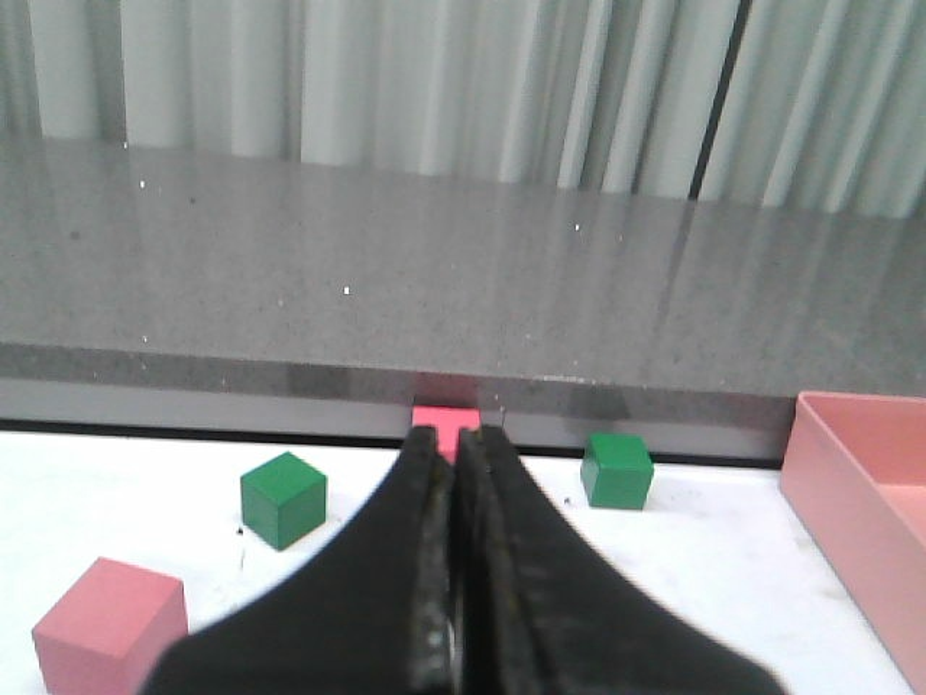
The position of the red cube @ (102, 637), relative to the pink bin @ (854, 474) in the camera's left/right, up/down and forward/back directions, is 510 millimetres left, 57 millimetres down and 158 millimetres back.
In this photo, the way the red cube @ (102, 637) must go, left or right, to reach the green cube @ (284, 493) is right.
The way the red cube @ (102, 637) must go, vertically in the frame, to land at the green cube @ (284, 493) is up.
